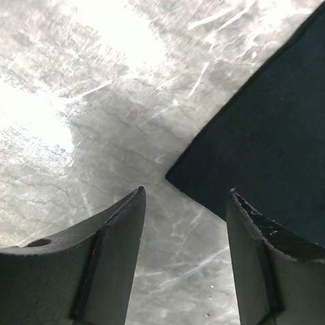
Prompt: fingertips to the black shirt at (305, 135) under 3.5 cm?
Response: nope

